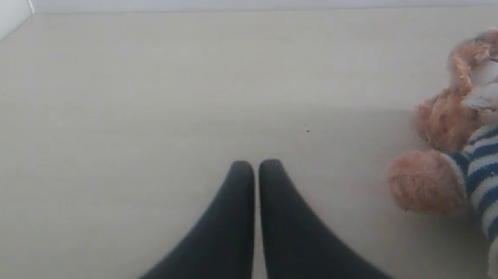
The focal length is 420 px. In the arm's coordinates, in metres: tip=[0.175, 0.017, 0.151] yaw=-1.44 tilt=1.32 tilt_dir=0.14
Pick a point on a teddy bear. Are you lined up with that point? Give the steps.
Teddy bear: at (488, 151)
Going straight down, the gripper lands: below the image
Error right in the image ≈ 0.158 m
Error up in the image ≈ 0.132 m
Image right, in the arm's axes = (cos(yaw), sin(yaw)) = (cos(-1.44), sin(-1.44)) = (0.130, -0.991)
Image up, in the arm's axes = (-sin(yaw), cos(yaw)) = (0.991, 0.130)
Move = error right * image right + error up * image up = 0.158 * (0.130, -0.991) + 0.132 * (0.991, 0.130) = (0.151, -0.139) m
Target = tip + move = (0.175, 0.017) + (0.151, -0.139) = (0.326, -0.122) m
Length of the move = sqrt(0.151^2 + (-0.139)^2) = 0.205 m
Lined up (within 0.02 m)? 0.205 >= 0.02, so no
